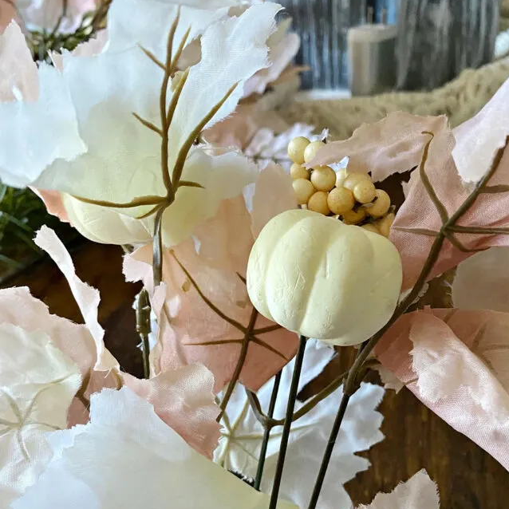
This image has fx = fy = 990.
(1) Does the camera see the white pumpkin at <324, 277> at a greater distance than the green stem at <274, 492>? (Y/N)
Solution: N.
(2) Is the gray candle located more distant from the camera compared to the white fabric leaf at <151, 495>? (Y/N)
Solution: Y.
(3) Estimate depth: point <136, 180>.
Solution: ~24.7 centimeters.
